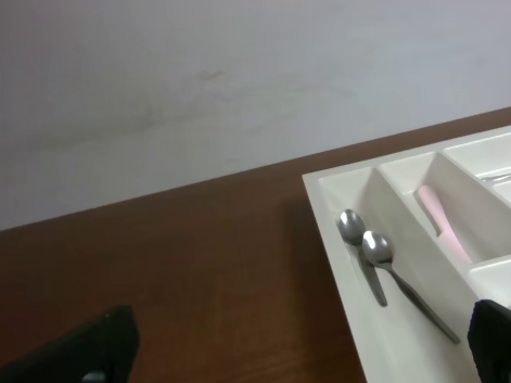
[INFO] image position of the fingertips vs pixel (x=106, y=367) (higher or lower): higher
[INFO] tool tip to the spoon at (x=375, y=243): 0.27 m
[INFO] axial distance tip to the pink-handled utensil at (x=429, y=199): 0.31 m
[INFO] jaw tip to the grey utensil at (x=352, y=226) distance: 0.30 m
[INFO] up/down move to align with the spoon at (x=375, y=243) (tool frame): down by 0.13 m
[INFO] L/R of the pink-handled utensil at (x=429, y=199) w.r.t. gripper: right
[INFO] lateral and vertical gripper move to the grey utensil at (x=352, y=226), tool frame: right by 0.05 m, down by 0.13 m
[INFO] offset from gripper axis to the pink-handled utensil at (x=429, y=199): right by 0.15 m, down by 0.12 m
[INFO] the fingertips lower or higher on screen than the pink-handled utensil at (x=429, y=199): lower
